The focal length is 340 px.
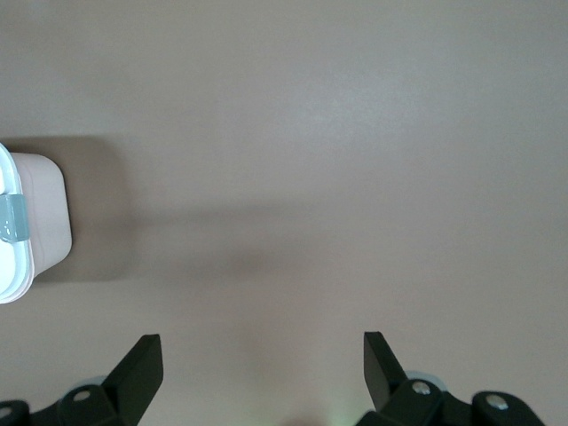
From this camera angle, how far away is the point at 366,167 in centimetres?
58.2

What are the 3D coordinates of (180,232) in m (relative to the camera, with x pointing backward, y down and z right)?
(-0.618, 0.033, -0.190)

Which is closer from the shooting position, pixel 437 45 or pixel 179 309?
pixel 437 45

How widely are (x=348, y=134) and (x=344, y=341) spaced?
378 millimetres

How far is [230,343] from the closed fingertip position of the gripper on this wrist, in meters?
0.534

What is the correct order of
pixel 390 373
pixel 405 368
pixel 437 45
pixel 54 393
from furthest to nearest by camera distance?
1. pixel 54 393
2. pixel 405 368
3. pixel 437 45
4. pixel 390 373

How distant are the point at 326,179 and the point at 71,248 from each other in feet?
1.583

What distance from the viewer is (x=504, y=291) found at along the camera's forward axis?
2.006ft

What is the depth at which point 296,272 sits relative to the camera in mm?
622

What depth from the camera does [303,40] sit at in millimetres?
549

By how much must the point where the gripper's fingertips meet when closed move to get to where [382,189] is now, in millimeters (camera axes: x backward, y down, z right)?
(-424, -102, 175)

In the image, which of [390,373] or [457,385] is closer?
[390,373]

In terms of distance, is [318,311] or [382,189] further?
[318,311]

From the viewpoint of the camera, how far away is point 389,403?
102 mm

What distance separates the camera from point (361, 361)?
650mm

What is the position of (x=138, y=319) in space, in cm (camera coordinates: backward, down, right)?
(-65.3, 20.0, -28.2)

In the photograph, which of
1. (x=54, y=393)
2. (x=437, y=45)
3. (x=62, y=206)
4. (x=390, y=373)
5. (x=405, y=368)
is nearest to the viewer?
(x=390, y=373)

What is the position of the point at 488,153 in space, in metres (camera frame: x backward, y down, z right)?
(-0.569, -0.102, 0.338)

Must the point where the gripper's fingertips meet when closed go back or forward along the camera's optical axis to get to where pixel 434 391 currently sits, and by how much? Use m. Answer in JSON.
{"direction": "back", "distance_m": 0.062}

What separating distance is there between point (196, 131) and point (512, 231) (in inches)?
22.49

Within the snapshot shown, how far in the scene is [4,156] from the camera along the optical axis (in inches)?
18.29

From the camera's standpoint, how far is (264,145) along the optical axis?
583 mm

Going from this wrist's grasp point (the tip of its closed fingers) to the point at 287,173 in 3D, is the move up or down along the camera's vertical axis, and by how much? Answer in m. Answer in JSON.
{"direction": "up", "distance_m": 0.130}

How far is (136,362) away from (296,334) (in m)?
0.552

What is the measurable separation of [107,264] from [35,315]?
0.623ft

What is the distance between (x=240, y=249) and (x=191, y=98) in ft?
0.893

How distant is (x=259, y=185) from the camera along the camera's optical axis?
59.6cm
